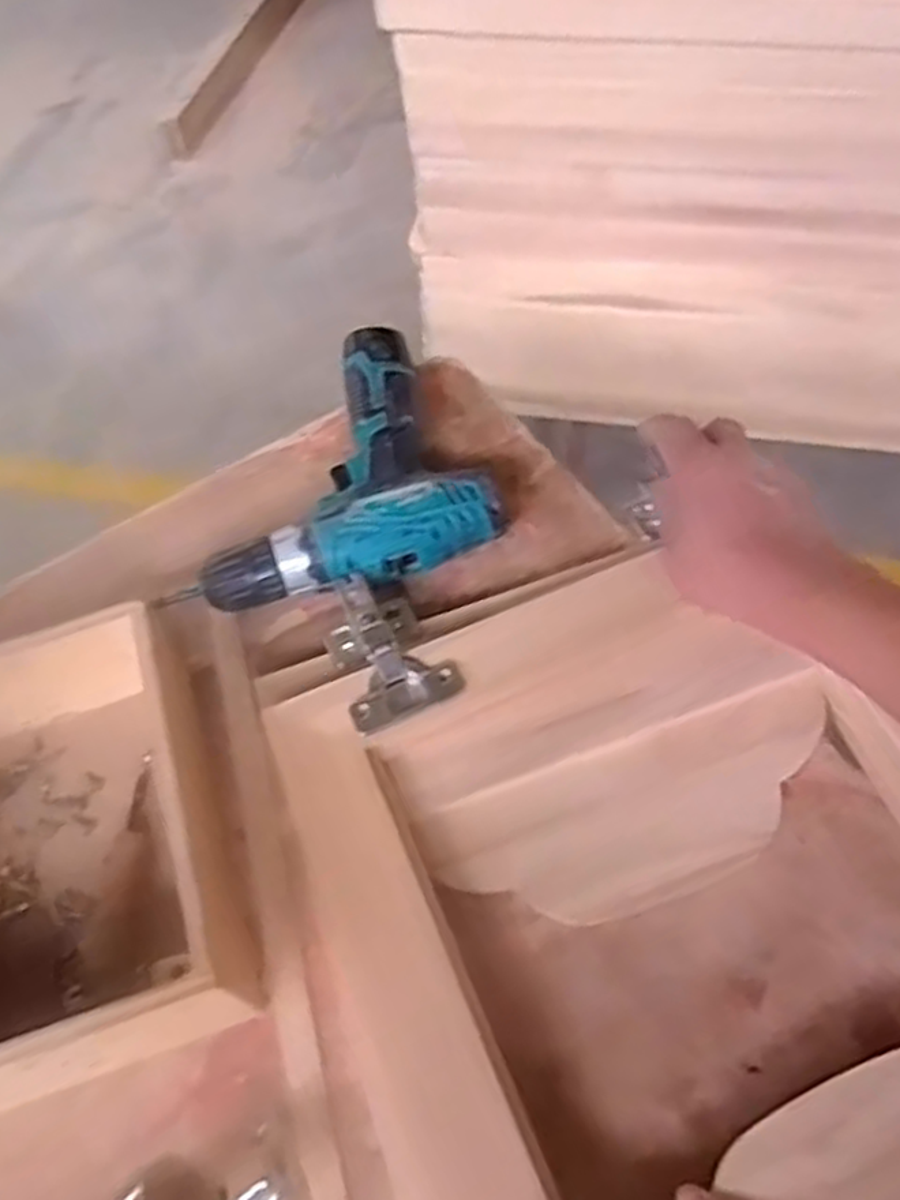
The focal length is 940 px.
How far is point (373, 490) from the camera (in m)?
0.593
